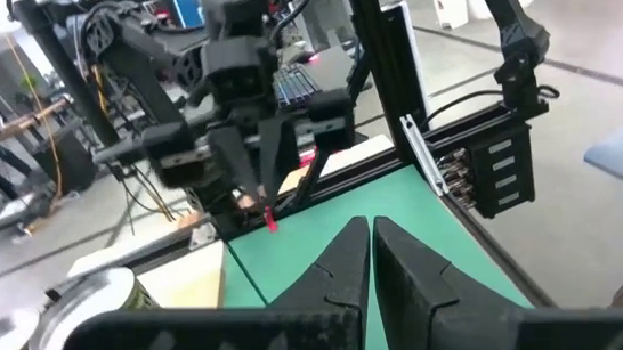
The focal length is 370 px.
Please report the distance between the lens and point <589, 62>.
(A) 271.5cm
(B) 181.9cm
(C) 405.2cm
(A)

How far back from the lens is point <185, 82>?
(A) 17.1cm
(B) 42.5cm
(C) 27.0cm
(B)

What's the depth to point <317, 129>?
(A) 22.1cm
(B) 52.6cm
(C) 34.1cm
(C)

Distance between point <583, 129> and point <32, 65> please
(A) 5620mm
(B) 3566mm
(A)

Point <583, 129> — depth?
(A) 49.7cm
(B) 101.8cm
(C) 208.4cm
(C)

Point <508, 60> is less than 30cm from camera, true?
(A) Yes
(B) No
(B)

